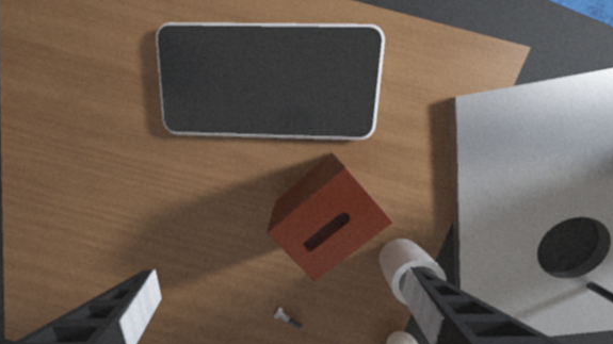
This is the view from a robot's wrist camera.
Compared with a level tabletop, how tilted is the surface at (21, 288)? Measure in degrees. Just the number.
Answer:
0
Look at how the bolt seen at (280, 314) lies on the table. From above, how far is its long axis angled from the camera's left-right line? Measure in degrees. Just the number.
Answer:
36
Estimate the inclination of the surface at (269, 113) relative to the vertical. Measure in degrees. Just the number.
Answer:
90
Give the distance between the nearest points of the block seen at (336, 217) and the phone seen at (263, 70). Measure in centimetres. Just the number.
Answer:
1
